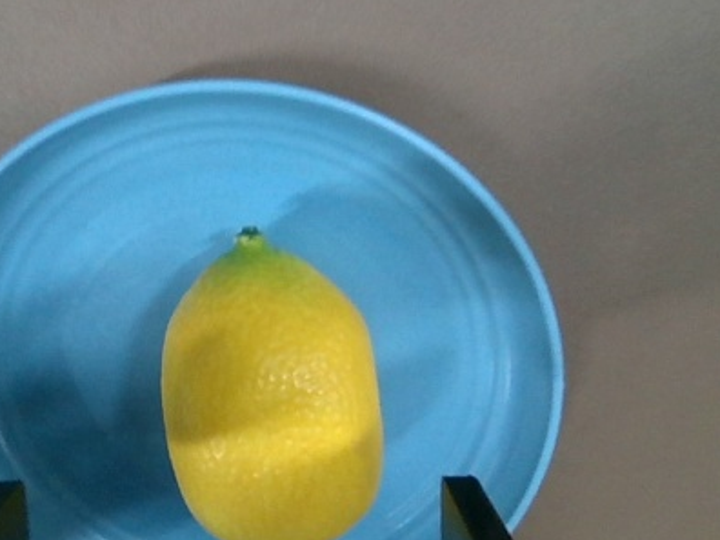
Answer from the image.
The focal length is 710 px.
<question>What is the Euclidean distance from the gripper fingertips to the lemon @ <268, 360>? Use cm.</question>
<answer>3.0</answer>
<question>What's the distance from the claw tips to the plate @ <62, 264>? Use cm.</question>
<answer>8.8</answer>
